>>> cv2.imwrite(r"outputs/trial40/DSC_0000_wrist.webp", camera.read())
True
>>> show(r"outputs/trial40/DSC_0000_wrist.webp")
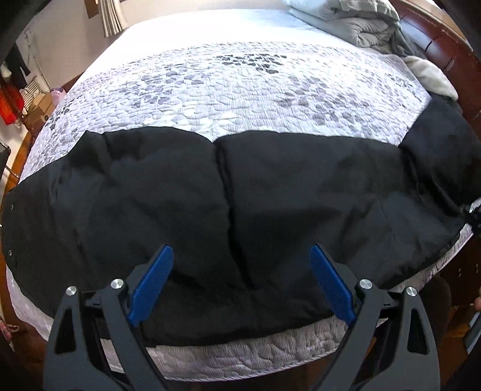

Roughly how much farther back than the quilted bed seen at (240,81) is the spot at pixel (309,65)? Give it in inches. ~2.4 in
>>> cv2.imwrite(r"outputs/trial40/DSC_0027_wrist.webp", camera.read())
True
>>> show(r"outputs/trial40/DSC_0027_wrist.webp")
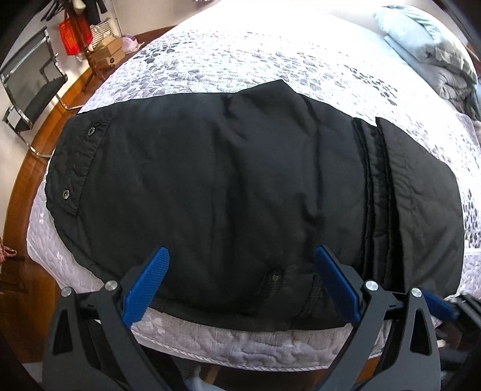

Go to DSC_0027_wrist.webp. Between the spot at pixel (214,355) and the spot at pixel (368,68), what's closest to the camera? The spot at pixel (214,355)
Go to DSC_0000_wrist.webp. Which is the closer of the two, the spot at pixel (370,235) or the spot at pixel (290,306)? The spot at pixel (290,306)
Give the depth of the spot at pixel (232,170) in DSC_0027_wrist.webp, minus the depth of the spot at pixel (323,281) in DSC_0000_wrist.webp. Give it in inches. 2.2 in
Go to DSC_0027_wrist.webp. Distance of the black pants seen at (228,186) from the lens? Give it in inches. ~5.6 in
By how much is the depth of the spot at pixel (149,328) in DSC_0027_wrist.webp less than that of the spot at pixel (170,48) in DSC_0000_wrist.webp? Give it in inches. 12.8 in
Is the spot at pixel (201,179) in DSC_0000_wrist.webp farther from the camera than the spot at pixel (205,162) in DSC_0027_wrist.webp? Yep
